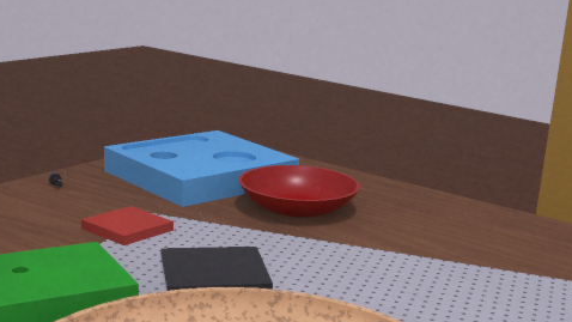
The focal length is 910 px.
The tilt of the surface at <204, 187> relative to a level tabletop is 90 degrees.
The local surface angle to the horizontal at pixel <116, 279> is 0 degrees.
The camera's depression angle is 15 degrees.
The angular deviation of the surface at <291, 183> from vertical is 50 degrees.
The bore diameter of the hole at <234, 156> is 4.3cm.
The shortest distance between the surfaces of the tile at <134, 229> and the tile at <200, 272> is 3.1cm.
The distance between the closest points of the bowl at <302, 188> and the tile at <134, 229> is 7.8cm.
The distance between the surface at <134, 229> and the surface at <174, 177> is 10.2cm.
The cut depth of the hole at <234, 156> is 0.6cm.
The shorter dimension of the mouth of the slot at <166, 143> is 2.9cm.
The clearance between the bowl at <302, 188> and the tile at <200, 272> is 6.9cm.
